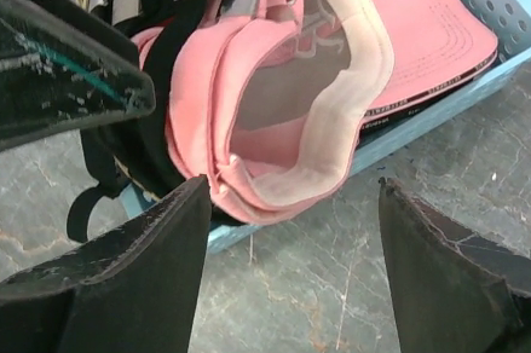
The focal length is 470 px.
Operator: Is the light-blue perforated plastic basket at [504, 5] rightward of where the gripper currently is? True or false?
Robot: True.
